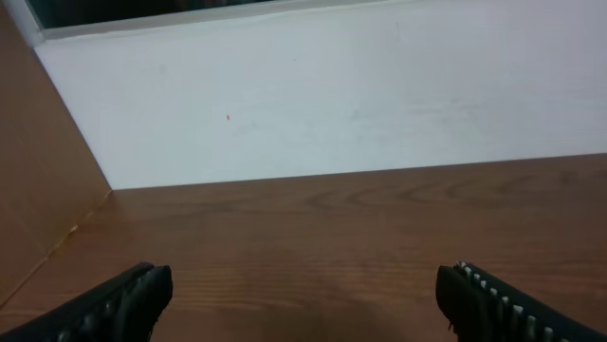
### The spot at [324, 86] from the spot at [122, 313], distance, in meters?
Straight line: 0.601 m.

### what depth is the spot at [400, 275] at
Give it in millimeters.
Its depth is about 482 mm.

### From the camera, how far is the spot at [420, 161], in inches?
The spot at [420, 161] sits about 28.4 in away.

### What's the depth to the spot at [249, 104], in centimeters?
Roughly 65.8 cm.

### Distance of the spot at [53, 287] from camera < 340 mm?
no

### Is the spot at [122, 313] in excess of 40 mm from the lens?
yes

